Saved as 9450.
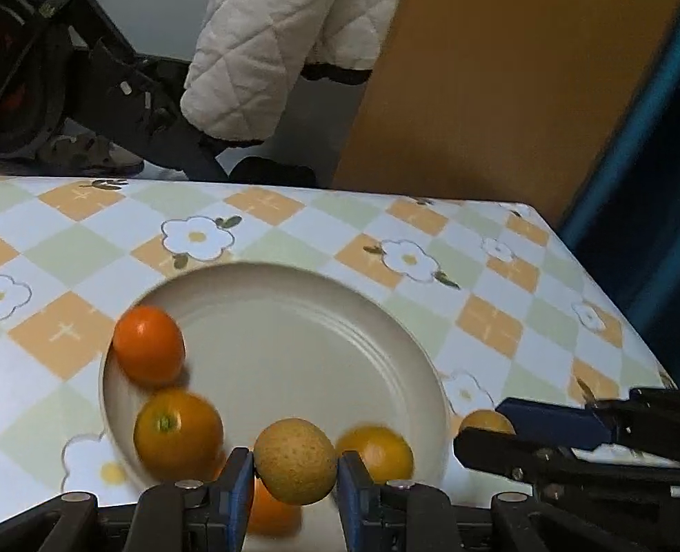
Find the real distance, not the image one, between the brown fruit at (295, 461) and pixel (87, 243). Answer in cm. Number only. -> 27.7
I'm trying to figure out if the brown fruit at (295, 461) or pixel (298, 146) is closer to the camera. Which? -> brown fruit at (295, 461)
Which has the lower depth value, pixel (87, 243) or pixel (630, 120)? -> pixel (87, 243)
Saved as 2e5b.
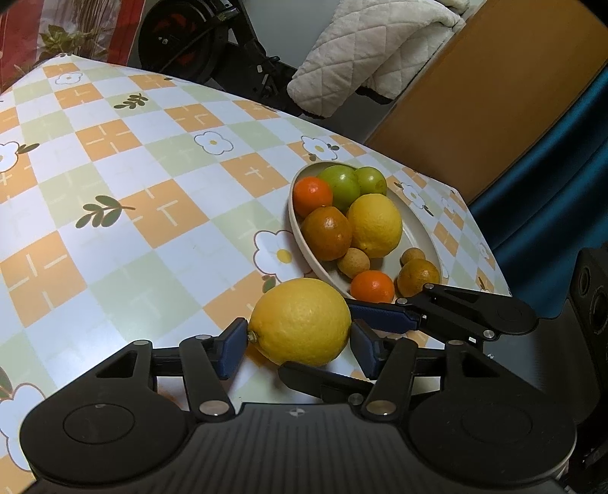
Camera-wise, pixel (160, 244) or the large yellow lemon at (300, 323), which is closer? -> large yellow lemon at (300, 323)
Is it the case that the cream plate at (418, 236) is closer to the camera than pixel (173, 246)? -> Nope
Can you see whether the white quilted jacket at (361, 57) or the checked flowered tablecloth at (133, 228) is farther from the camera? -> white quilted jacket
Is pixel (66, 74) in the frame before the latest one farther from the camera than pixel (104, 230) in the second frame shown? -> Yep
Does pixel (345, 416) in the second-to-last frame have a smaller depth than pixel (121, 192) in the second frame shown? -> Nope
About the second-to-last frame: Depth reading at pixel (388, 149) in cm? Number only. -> 66.2
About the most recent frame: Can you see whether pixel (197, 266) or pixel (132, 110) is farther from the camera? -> pixel (132, 110)
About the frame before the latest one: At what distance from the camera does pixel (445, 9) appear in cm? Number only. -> 54.1
